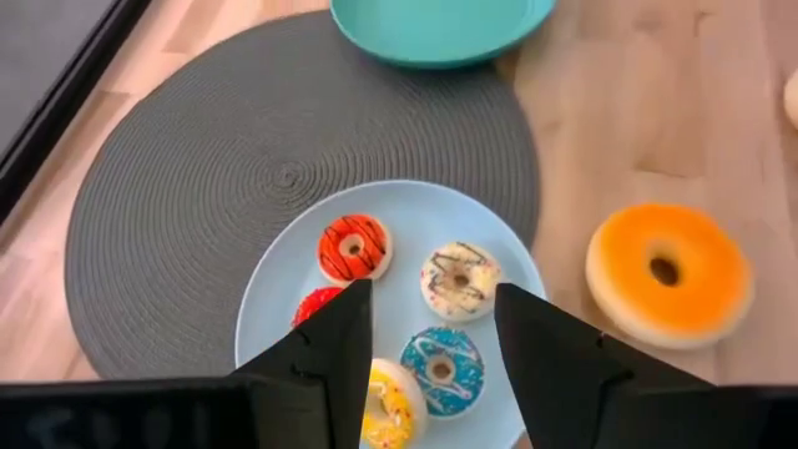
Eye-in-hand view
Q1. Lateral shift needed to align the end effector with the tiny red donut near (353,250)? A rough figure will do.
A1. 4 cm to the left.

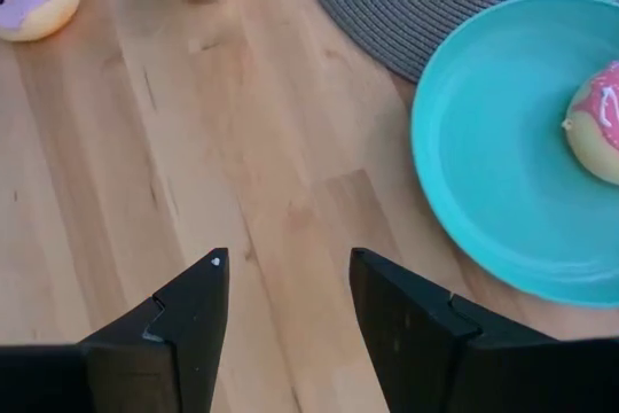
Q2. Lateral shift needed to align the end effector with the pink donut near (606,115)? A rough figure will do.
A2. 19 cm to the right.

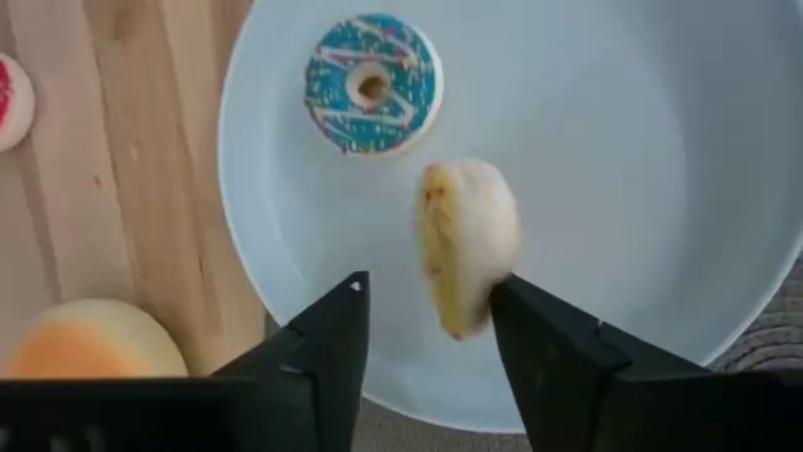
Q3. Lateral shift needed to align the end effector with the blue-frosted donut near (370,82)? A rough figure will do.
A3. 2 cm to the left.

